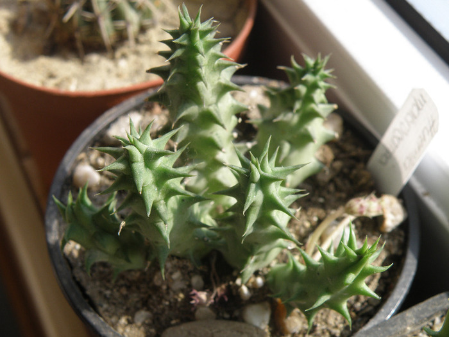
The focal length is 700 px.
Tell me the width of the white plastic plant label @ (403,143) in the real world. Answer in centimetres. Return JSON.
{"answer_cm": 1.2}
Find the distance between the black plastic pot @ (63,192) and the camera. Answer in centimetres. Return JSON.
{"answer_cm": 21.4}
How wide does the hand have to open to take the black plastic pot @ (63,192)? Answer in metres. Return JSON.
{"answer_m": 0.106}
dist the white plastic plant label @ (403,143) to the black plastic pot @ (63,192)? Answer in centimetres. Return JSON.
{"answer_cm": 10.2}
